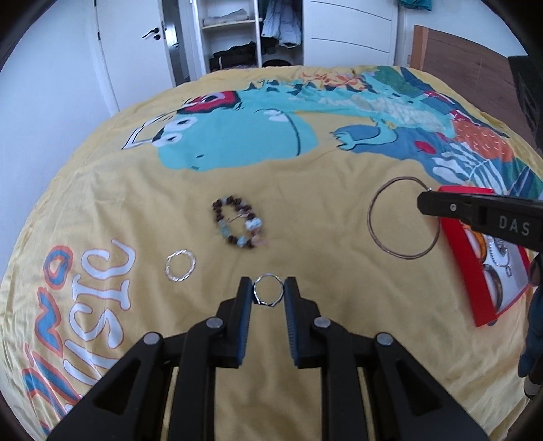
Check which of the bedspread at pixel [170, 176] and the point at [119, 243] is farther from the camera.
Answer: the bedspread at pixel [170, 176]
Which has the larger distance to the camera, the point at [337, 250] or the point at [354, 128]?
Answer: the point at [354, 128]
What's the depth to the point at [174, 344]? Answer in cm.
Answer: 6.5 centimetres
How far into the scene is the point at [393, 146], counting from the camera? Answer in cm.
Answer: 33.8 centimetres
What's the distance from my viewpoint to the point at [363, 71]? Answer in cm.
Answer: 75.1 centimetres
